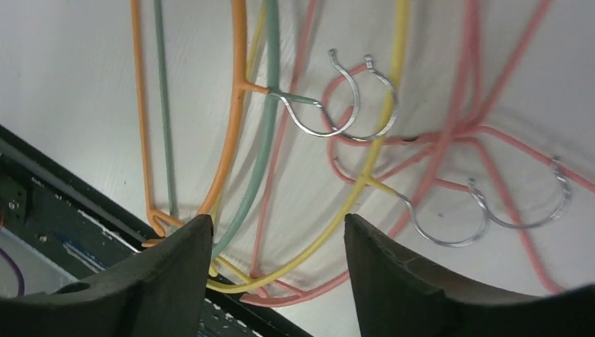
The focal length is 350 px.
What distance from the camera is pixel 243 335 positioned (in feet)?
1.30

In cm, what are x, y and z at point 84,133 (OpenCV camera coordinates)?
(-21.7, -3.5, 35.0)

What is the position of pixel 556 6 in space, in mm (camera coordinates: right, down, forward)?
(145, -91, 207)

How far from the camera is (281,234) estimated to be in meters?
0.33

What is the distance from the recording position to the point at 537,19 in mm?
212

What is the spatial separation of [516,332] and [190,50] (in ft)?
0.94

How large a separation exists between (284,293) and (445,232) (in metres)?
0.17

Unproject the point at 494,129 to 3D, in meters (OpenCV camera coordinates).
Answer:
(0.126, -0.025, 0.232)

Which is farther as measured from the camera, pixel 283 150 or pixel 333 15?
pixel 283 150

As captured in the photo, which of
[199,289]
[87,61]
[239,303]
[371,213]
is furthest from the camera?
[239,303]

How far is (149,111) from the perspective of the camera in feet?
1.03

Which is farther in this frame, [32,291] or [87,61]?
[32,291]

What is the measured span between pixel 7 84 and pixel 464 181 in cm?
44.4

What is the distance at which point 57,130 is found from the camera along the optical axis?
0.36 meters

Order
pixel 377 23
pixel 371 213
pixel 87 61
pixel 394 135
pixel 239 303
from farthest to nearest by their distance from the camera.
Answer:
1. pixel 239 303
2. pixel 87 61
3. pixel 371 213
4. pixel 394 135
5. pixel 377 23

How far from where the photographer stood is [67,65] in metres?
0.32

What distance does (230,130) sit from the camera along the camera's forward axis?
27.5cm

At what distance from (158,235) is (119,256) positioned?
0.07m

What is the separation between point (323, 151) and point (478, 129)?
10.9cm

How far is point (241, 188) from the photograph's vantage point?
319 millimetres

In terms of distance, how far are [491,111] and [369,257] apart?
18.0 centimetres

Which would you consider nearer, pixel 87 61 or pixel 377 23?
pixel 377 23

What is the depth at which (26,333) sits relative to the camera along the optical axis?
43 millimetres
